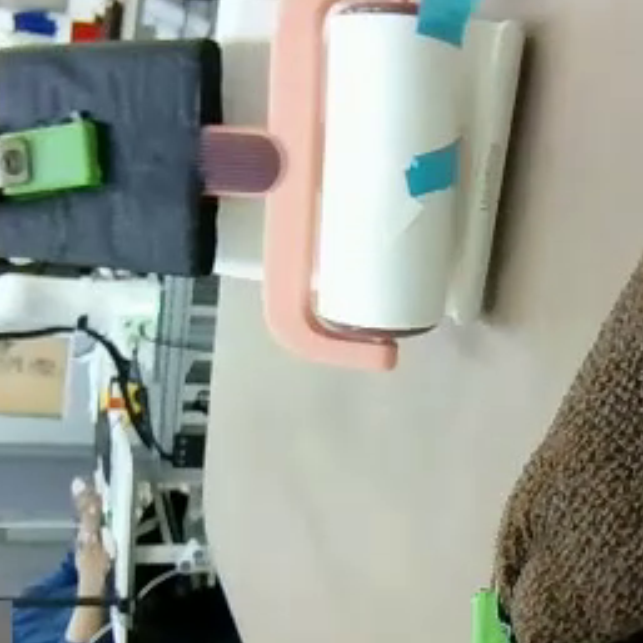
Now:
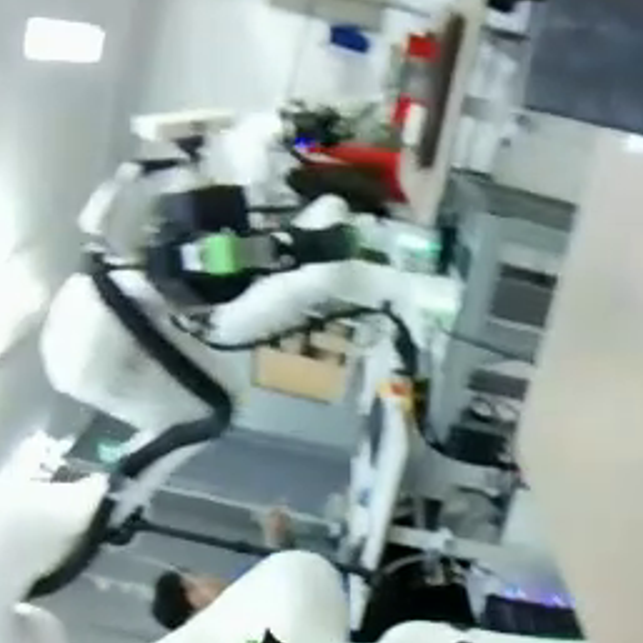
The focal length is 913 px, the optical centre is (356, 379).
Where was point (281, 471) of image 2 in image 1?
[35, 483]
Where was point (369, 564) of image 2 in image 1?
[121, 591]
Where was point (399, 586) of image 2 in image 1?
[161, 600]
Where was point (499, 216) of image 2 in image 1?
hidden
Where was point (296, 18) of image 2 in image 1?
out of view
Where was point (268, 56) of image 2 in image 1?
out of view
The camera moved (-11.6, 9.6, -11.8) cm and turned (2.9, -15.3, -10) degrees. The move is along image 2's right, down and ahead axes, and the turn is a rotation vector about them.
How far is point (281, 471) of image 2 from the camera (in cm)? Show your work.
Match in image 1: (35, 483)
Lens distortion: too large to triangulate
Depth ~ 554.6 cm
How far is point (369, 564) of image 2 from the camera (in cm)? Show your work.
Match in image 1: (121, 591)
Lens distortion: too large to triangulate
Depth ~ 238.9 cm
